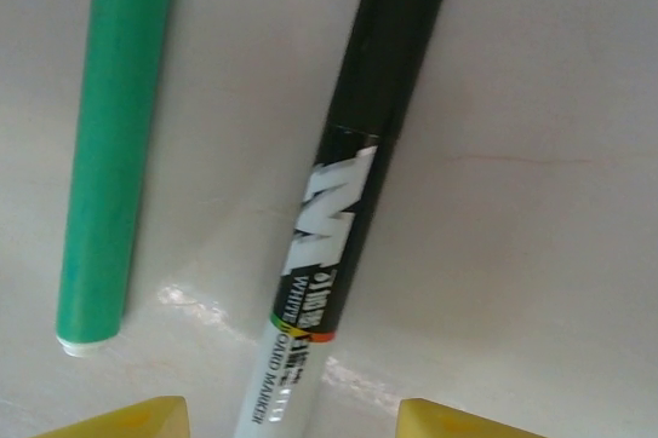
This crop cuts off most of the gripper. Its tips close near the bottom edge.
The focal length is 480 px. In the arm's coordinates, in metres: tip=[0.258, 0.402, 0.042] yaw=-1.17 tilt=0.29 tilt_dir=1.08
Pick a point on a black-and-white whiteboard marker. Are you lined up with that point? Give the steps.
Black-and-white whiteboard marker: at (307, 311)
Spot straight below the gripper: (303, 387)
Error right in the image: about 0.001 m
Error up in the image: about 0.019 m
Image right, in the arm's axes = (cos(yaw), sin(yaw)) = (cos(-1.17), sin(-1.17)) = (0.390, -0.921)
Image up, in the arm's axes = (-sin(yaw), cos(yaw)) = (0.921, 0.390)
Move = error right * image right + error up * image up = 0.001 * (0.390, -0.921) + 0.019 * (0.921, 0.390) = (0.018, 0.006) m
Target = tip + move = (0.258, 0.402) + (0.018, 0.006) = (0.276, 0.408) m
Distance to move = sqrt(0.018^2 + 0.006^2) = 0.019 m
Lined up (within 0.02 m)? 0.019 < 0.02, so yes
